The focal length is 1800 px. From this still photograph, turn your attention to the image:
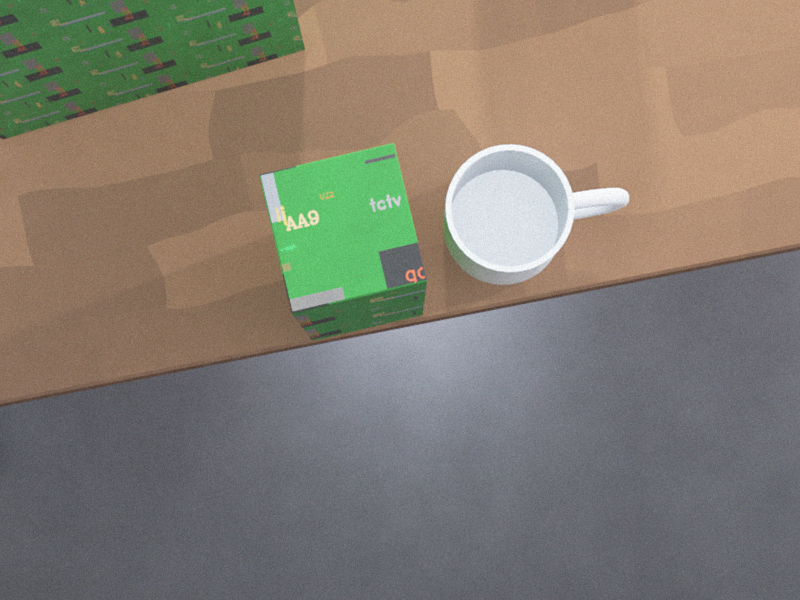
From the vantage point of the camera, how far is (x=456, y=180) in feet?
3.409

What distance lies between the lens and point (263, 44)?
1.079 m

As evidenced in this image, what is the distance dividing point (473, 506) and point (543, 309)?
218 millimetres

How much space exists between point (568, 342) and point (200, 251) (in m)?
0.831

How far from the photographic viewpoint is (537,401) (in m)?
1.879

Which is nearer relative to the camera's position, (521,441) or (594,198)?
(594,198)

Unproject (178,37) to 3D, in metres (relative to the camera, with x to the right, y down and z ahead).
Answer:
(-0.124, -0.147, 1.007)

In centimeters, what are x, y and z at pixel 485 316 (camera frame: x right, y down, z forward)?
(8.9, 1.7, 188.7)

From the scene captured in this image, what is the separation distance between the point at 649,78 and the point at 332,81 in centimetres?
19.7

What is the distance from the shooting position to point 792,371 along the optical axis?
1.881 meters

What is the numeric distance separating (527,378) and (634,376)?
4.39 inches

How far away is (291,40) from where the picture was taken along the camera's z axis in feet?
3.575

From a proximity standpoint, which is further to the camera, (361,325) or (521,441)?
(521,441)

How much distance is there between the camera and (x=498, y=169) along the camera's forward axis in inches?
43.68

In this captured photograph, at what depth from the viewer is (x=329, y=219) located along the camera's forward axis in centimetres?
90.1

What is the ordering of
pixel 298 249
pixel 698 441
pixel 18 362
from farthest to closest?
1. pixel 698 441
2. pixel 18 362
3. pixel 298 249

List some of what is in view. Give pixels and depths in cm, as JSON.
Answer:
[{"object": "box", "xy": [346, 242], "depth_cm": 90.0}]

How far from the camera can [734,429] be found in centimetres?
187.6
